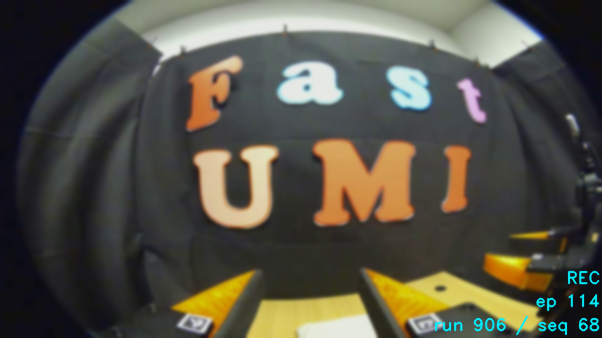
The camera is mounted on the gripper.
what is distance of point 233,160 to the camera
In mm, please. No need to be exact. The camera is 619 mm from point 233,160.
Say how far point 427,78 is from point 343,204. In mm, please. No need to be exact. 642 mm
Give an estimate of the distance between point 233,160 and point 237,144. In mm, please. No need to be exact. Close to 61 mm.
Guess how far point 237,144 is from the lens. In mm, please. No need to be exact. Its depth is about 617 mm.
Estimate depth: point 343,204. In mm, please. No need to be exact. 597 mm from the camera.
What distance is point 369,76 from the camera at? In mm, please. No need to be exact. That's 594 mm.
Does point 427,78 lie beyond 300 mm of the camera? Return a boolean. True
